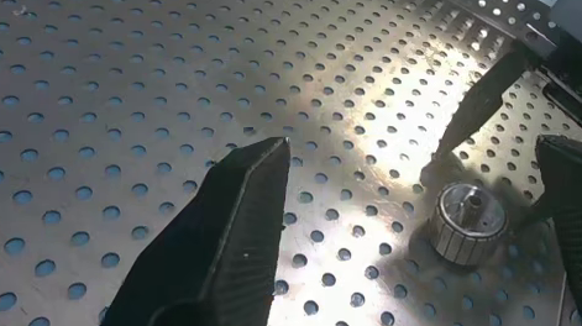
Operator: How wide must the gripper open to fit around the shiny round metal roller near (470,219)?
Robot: About 3.2 centimeters.
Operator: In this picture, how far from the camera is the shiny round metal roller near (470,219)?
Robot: About 23.1 centimeters.
